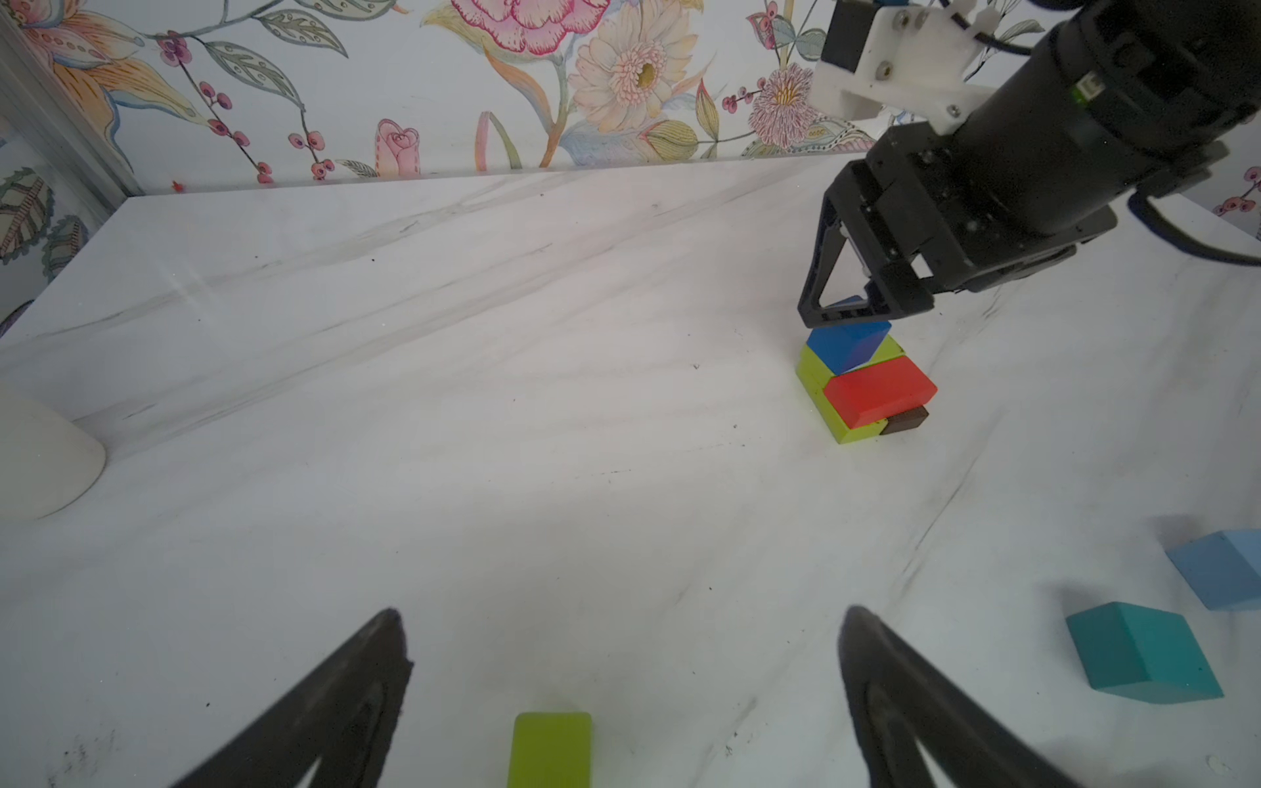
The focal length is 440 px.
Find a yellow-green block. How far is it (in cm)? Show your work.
Pixel: (549, 737)
Edge pixels: (511, 750), (590, 750)
Apparent size = 590 - 511 = 79 px
Real size ≈ 3.0 cm
Distance from the camera = focal length * real size / apparent size = 440 * 3.0 / 79 = 16.7 cm
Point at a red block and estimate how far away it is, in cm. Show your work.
Pixel: (886, 389)
Edge pixels: (833, 407), (924, 375)
Apparent size = sqrt((924 - 833)^2 + (407 - 375)^2) = 96 px
Real size ≈ 6.2 cm
Distance from the camera = focal length * real size / apparent size = 440 * 6.2 / 96 = 28.4 cm
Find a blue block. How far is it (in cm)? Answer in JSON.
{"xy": [842, 346], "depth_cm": 27.1}
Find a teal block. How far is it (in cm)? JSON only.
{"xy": [1136, 644], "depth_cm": 19.5}
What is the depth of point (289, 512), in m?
0.248
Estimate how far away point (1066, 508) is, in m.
0.265
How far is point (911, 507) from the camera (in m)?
0.262
